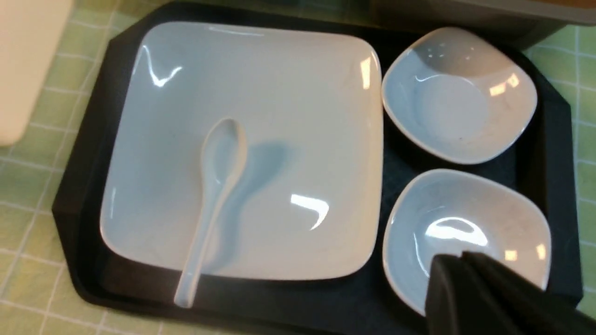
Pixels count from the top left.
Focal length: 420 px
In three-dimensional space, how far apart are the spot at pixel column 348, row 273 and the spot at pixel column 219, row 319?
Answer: Estimated: 10.9 centimetres.
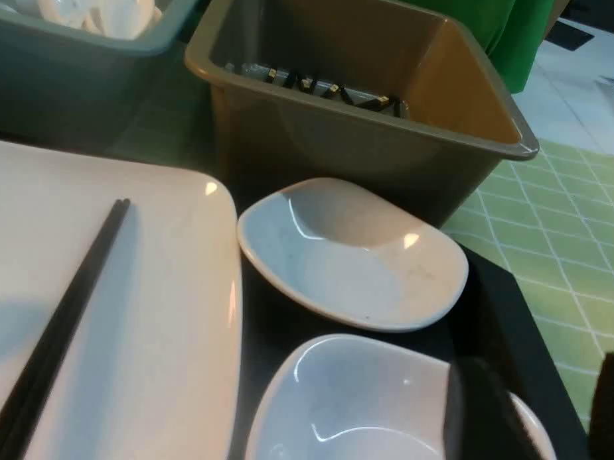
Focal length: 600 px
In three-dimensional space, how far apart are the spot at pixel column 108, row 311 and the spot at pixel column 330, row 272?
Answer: Estimated: 12.5 centimetres.
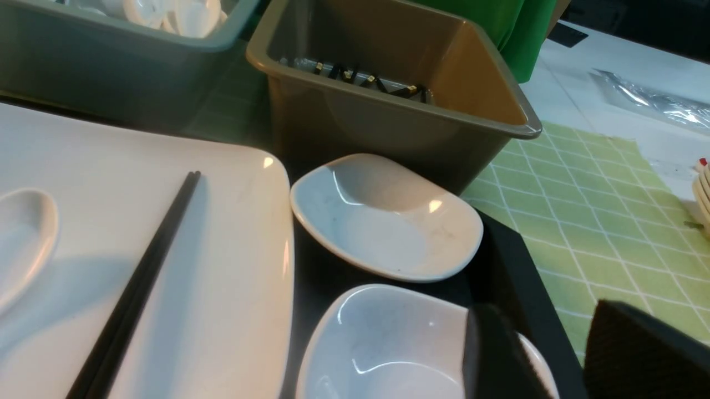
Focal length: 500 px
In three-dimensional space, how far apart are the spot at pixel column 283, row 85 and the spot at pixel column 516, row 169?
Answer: Estimated: 26.5 centimetres.
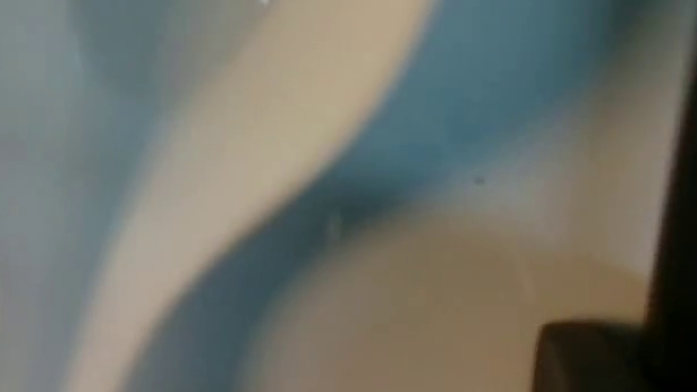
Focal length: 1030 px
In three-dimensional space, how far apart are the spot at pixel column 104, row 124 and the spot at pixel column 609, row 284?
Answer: Estimated: 5.9 centimetres.
